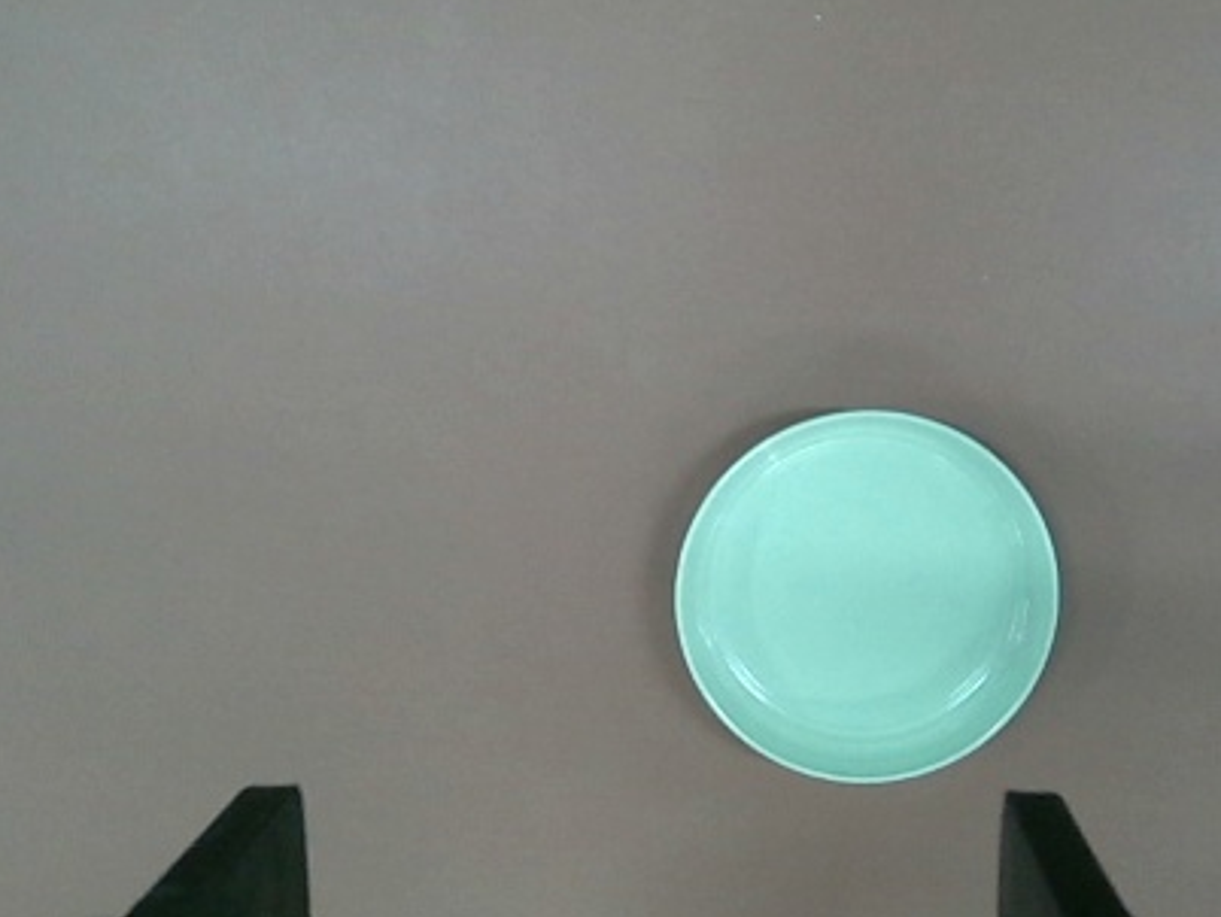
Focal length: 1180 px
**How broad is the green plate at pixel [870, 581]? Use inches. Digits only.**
7.8

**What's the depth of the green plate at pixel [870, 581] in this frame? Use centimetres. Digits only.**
63.6

